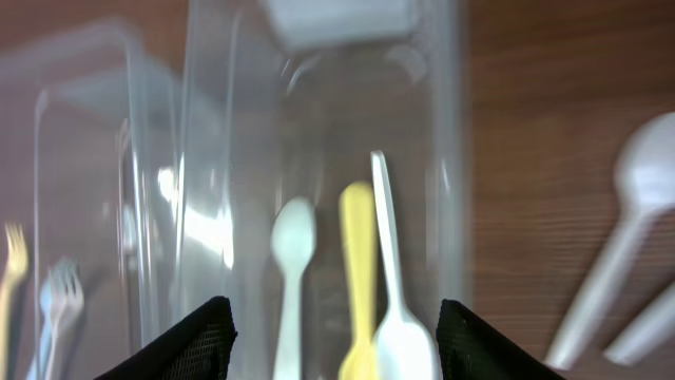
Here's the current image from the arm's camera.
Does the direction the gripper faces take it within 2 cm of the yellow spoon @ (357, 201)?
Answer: no
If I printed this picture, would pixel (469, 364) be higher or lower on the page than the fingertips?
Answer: lower
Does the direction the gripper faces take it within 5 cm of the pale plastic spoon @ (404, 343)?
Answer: no
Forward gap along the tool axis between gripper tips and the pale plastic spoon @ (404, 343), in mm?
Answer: 85
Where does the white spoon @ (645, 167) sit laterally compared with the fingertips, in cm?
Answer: right 18
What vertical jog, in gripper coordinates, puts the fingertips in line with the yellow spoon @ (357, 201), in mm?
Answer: down 38
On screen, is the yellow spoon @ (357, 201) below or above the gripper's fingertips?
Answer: above
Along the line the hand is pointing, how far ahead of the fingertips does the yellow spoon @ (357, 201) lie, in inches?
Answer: 6
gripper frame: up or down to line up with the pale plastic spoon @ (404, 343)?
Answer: down
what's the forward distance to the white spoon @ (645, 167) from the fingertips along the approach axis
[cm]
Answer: 12
